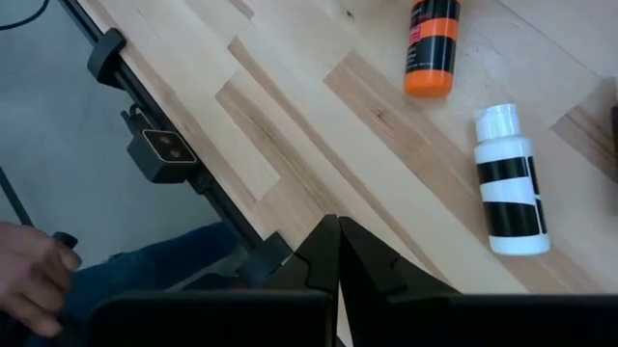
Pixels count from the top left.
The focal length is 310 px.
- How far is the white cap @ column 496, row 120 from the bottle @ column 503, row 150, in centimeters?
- Looks like 2.1 centimeters.
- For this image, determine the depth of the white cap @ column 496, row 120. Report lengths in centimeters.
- 20.5 centimeters, roughly.
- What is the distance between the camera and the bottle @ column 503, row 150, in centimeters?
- Maybe 20.1 centimeters.
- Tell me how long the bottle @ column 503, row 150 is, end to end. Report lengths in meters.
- Around 0.097 meters long.
